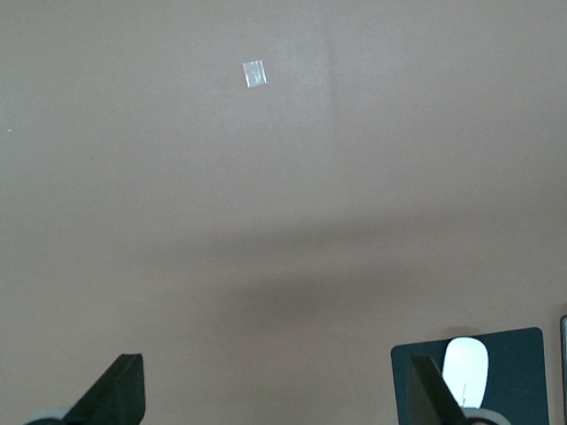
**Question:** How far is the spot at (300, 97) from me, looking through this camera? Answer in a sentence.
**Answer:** Its depth is about 21.8 inches.

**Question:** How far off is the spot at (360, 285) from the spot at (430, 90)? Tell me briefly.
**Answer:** Just about 10.5 inches.

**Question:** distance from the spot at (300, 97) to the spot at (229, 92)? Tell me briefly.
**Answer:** Just about 3.5 inches.

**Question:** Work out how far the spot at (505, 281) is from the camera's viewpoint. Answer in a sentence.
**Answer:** Its depth is about 22.9 inches.

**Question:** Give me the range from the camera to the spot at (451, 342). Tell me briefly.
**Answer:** Maybe 23.3 inches.

